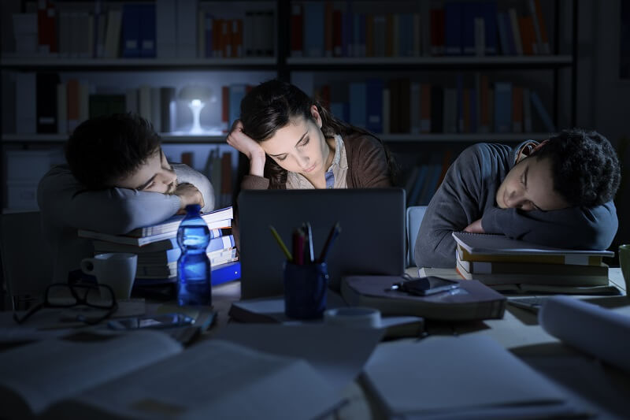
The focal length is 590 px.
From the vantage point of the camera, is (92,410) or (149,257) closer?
(92,410)

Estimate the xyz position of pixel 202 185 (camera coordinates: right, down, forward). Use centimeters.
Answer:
(-31, -7, 165)

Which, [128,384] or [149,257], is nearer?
[128,384]

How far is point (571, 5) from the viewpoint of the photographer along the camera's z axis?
3289 millimetres

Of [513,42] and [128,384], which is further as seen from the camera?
[513,42]

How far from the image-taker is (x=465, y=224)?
1614mm

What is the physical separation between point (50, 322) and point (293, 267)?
1.21ft

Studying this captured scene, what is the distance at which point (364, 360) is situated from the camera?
671 millimetres

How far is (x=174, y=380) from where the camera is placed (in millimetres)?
558

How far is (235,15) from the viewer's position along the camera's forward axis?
3414 millimetres

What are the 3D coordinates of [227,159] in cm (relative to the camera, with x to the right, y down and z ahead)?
(-48, -28, 327)

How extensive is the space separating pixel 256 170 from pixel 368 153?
410 millimetres

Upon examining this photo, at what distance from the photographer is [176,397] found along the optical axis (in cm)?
52

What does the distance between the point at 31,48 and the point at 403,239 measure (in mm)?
2856

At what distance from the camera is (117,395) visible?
53cm

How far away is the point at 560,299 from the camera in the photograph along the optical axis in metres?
0.79

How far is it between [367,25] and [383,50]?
0.15m

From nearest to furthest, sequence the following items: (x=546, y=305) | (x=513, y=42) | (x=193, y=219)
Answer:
(x=546, y=305) < (x=193, y=219) < (x=513, y=42)

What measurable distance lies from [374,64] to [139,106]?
1.28 m

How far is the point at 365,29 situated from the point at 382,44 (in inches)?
4.5

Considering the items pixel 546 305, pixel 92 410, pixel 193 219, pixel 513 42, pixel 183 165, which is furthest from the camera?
pixel 513 42

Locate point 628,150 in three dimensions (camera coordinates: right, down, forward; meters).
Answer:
(1.72, -0.33, 3.25)

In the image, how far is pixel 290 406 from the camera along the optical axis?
0.53 metres
